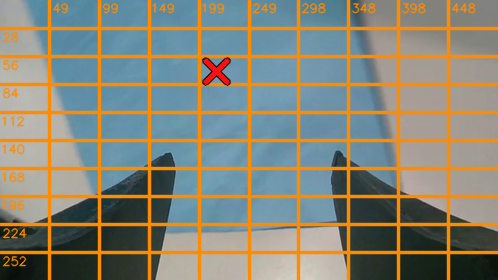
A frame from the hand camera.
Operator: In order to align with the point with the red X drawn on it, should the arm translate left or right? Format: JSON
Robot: {"answer": "left"}
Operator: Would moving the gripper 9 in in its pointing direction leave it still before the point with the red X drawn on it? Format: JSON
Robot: {"answer": false}
